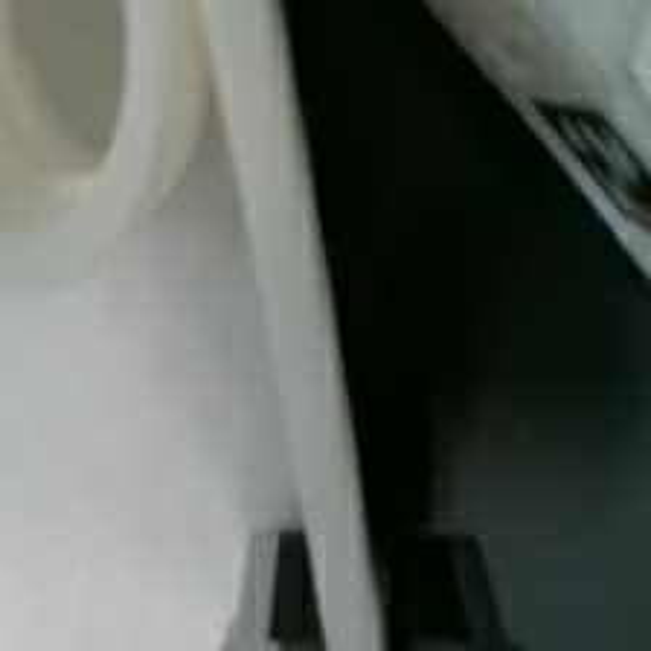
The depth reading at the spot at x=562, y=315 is 8.4 cm.
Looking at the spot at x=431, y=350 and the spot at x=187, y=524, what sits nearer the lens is the spot at x=431, y=350.
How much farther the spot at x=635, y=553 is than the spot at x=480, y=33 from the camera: 2.9 cm.
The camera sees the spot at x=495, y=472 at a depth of 8.9 cm.
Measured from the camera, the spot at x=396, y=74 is 7.6 cm away.
